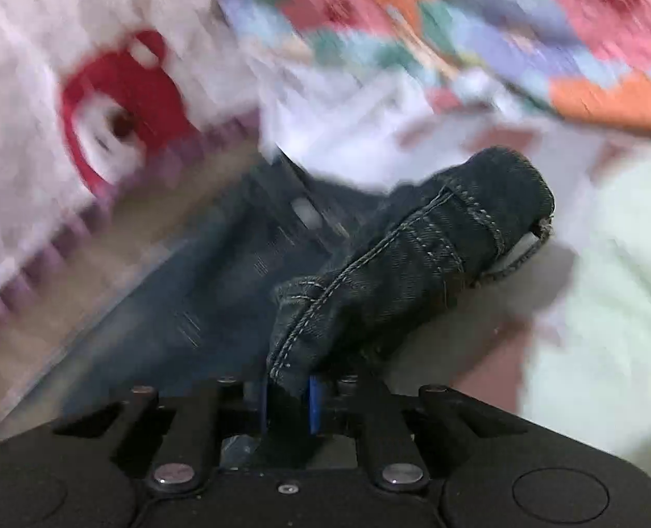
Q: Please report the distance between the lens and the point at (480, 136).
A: 369 millimetres
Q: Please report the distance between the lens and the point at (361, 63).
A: 460 millimetres
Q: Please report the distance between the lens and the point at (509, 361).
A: 191 millimetres
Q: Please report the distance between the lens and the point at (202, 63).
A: 479 millimetres
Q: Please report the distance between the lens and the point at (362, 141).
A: 462 millimetres
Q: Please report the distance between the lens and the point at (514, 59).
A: 331 millimetres
